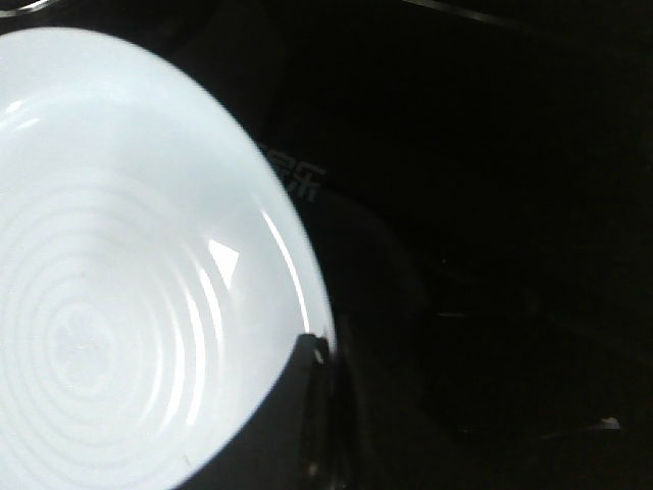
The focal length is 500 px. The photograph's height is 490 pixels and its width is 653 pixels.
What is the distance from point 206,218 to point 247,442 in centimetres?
7.5

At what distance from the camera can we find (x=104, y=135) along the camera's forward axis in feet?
0.462

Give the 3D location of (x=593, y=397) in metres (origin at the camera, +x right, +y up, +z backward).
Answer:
(0.093, -0.056, -0.174)

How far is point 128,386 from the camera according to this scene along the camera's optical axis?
0.460ft

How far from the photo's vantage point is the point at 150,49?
0.250 meters

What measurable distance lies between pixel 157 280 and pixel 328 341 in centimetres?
5.8

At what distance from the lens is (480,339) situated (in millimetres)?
187

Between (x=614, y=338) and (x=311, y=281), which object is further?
(x=614, y=338)

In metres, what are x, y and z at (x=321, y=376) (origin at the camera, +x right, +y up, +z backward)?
(0.000, -0.026, -0.091)

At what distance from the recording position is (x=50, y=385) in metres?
0.146

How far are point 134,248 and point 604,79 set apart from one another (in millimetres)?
174

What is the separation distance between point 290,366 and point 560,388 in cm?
12.5

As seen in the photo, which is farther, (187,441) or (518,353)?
(518,353)

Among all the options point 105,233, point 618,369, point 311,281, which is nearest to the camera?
point 311,281

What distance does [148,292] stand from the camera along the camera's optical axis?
140 mm

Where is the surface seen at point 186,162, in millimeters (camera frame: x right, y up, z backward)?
(-37, 19, -135)

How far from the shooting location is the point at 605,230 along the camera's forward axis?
0.591 ft

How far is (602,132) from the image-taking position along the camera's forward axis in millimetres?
185

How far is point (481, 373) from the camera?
18.6 centimetres

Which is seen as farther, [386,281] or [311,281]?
[386,281]

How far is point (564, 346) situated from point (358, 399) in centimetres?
12.5

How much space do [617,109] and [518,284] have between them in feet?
0.239

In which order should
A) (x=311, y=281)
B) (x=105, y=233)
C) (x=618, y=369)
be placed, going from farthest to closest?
(x=618, y=369)
(x=105, y=233)
(x=311, y=281)
